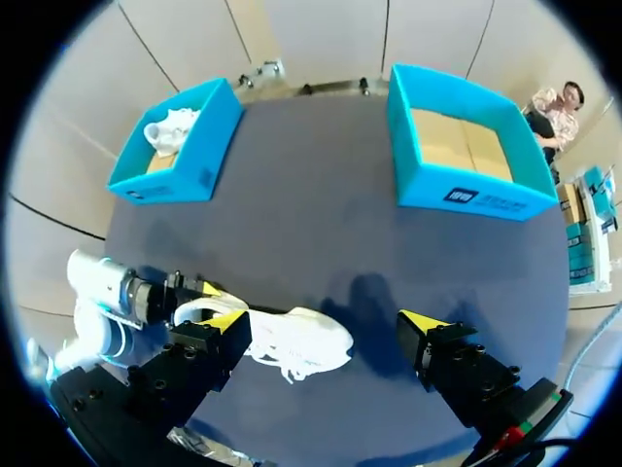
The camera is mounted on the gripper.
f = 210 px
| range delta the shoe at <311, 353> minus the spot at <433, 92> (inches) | -3.7 |
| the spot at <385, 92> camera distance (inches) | 57.3 |
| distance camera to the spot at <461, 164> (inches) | 14.8 |
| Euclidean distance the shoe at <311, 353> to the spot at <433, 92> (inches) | 23.9 |
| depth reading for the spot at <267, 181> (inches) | 16.2 |
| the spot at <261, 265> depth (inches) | 14.6 |
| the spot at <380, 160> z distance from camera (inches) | 15.7 |
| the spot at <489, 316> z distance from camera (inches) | 11.9 |
